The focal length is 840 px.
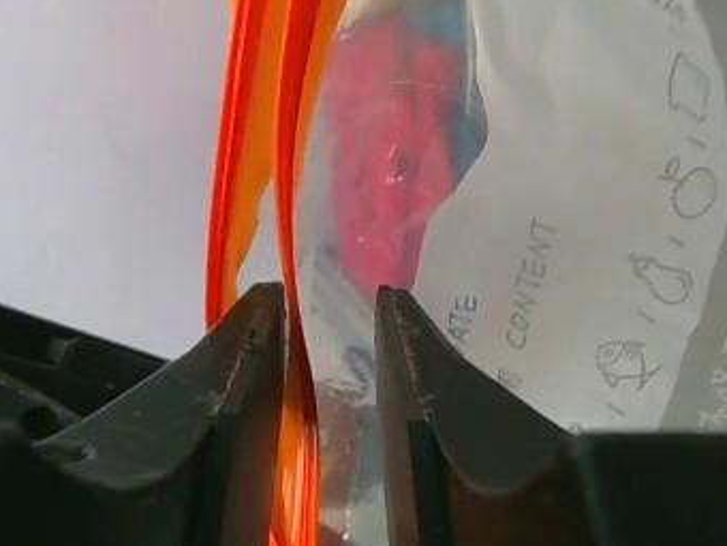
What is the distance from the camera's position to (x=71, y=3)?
74.2 centimetres

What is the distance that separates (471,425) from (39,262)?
2.663 ft

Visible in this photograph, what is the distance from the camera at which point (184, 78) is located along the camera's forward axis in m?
0.808

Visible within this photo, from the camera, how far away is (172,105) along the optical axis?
32.03 inches

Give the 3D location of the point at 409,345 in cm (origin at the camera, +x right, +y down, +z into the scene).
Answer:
(0.6, 0.9, 11.0)

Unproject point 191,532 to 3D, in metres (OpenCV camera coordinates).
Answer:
(-0.015, 0.022, 0.074)

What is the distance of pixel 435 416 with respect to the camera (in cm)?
8.8

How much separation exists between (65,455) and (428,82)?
529mm

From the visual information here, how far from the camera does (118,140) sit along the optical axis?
808 millimetres

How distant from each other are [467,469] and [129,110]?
0.789 meters

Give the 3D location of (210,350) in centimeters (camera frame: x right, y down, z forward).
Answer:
(-1.9, 1.0, 10.6)

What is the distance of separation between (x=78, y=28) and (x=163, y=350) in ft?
1.159

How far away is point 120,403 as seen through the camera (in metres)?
0.090

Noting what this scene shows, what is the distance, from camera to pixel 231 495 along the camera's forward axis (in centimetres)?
9.6

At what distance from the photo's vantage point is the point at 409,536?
9.5cm

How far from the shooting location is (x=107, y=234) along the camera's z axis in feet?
2.759

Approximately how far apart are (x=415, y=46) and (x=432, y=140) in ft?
0.237
